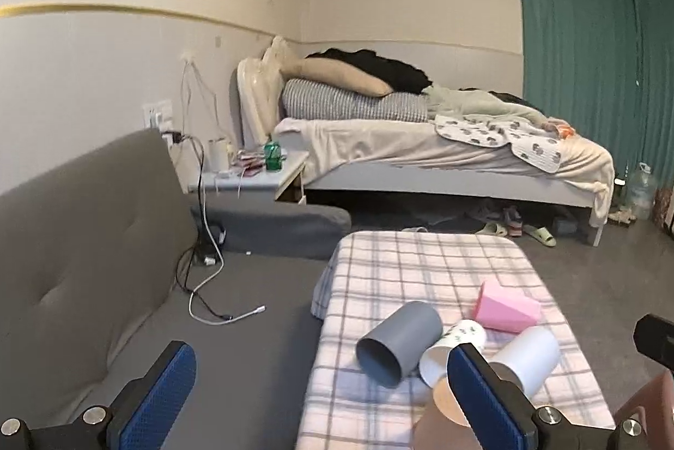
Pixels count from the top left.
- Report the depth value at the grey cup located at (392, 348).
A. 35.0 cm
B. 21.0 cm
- A
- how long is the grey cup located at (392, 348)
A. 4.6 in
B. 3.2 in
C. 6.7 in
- A
